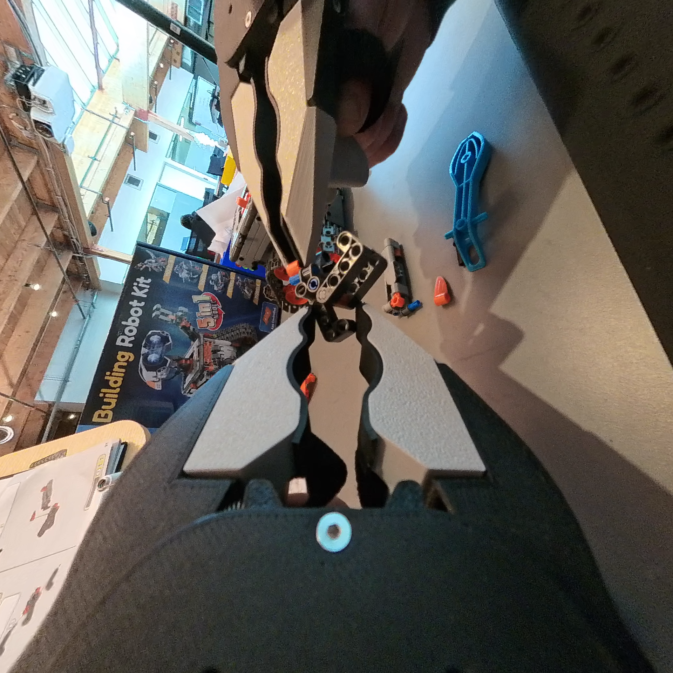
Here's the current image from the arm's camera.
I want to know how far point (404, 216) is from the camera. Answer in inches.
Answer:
9.9 inches
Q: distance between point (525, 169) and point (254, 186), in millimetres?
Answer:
153 millimetres
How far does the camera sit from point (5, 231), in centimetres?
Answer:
396.7 centimetres
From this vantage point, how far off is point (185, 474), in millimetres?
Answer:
62 millimetres
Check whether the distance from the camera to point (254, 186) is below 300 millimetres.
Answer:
yes
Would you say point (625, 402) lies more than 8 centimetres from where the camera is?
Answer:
yes
